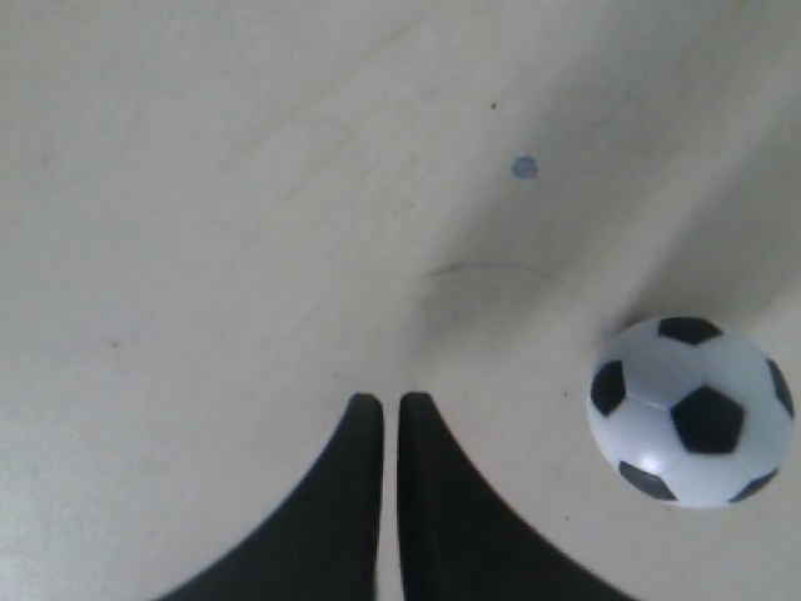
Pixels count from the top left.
### Is it a move to the right to line the TCP up with the soccer ball at 691,406?
Yes

### What's the vertical misalignment between the gripper heading and the soccer ball at 691,406, seen in the wrist cam?
Up by 1.5 cm

